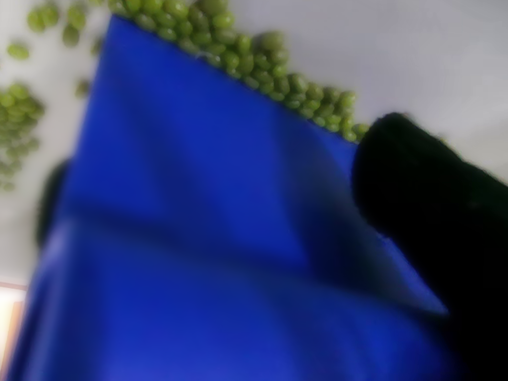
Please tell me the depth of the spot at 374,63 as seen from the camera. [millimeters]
109 mm
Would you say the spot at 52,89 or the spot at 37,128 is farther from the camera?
The spot at 37,128
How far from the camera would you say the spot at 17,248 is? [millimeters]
202 mm
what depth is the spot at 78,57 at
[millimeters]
110 mm
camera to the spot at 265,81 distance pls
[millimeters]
111 mm
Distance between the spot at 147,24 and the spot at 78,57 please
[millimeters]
30 mm
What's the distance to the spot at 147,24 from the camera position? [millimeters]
94 mm
